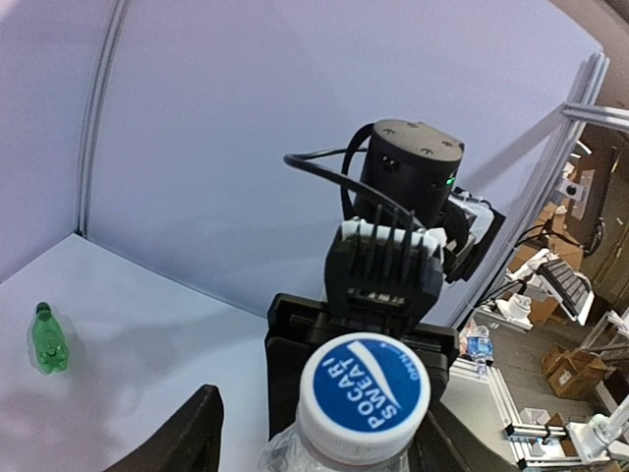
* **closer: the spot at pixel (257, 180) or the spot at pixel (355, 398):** The spot at pixel (355, 398)
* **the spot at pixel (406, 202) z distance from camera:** 7.1 inches
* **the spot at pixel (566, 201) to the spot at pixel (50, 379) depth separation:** 10.0 inches
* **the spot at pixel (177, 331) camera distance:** 24.5 inches
